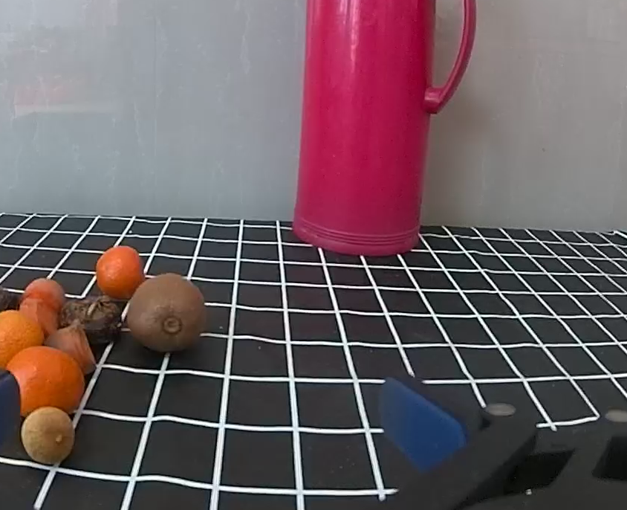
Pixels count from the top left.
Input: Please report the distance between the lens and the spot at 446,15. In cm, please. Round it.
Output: around 59 centimeters
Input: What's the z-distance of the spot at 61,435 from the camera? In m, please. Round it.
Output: around 0.23 meters
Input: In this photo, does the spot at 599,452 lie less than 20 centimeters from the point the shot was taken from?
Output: yes
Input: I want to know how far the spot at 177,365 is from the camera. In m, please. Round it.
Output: around 0.34 meters
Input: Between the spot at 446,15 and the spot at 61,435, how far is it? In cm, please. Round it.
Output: around 58 centimeters
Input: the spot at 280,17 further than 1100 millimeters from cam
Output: no
